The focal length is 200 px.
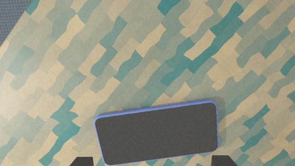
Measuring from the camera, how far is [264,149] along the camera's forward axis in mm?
262

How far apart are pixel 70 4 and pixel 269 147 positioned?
300mm

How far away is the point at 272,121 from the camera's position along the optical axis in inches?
9.86

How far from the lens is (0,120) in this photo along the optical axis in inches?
9.51

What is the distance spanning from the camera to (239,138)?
257 mm

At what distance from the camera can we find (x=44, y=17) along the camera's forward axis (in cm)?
20.7

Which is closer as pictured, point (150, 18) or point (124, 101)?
point (150, 18)

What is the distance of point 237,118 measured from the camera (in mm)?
248

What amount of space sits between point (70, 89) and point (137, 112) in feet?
0.274

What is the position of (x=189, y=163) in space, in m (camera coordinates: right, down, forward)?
(0.057, 0.108, 0.266)

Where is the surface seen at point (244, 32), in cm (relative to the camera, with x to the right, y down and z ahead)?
(10.8, -5.6, 21.7)

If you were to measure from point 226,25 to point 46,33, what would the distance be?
0.195 meters

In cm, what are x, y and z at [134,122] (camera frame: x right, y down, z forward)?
(-1.5, 4.8, 23.7)

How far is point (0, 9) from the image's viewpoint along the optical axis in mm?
796

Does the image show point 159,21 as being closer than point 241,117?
Yes

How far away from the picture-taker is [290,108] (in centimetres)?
24.6

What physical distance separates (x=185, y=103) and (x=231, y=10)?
113 mm

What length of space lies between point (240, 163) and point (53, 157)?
25.2 centimetres

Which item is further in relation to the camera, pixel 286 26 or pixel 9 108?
pixel 9 108

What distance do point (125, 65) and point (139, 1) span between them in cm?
7.0

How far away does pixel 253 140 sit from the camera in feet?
0.847
